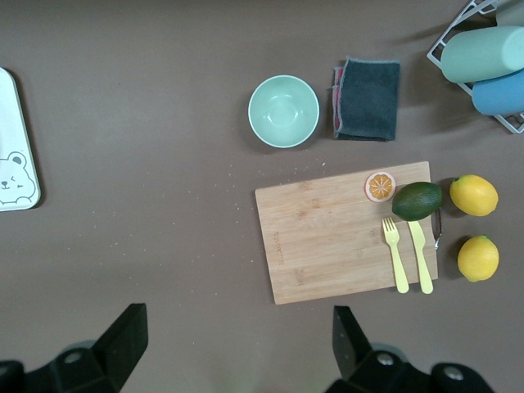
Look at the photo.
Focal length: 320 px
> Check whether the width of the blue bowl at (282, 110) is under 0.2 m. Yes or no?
yes
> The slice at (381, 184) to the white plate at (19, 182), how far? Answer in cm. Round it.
approx 70 cm
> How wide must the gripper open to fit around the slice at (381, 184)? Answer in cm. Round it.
5 cm
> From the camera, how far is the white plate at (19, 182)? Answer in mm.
614 mm.
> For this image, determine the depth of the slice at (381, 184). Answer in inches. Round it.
Close to 23 in.
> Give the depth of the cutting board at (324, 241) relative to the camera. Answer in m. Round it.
It's 0.61 m away.
